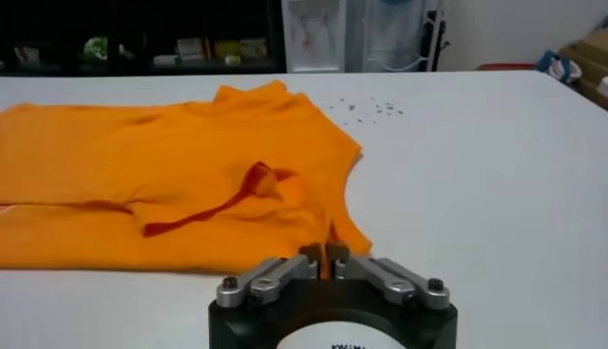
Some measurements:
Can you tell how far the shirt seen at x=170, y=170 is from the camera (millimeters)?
345 millimeters.
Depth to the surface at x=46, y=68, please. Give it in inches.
69.0 inches.
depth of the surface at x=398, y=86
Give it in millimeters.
510 millimeters.
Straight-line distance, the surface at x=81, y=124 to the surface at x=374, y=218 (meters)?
0.438 meters.
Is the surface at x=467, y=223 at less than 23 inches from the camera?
Yes.
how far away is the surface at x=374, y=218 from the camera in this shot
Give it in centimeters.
27.5 centimeters.
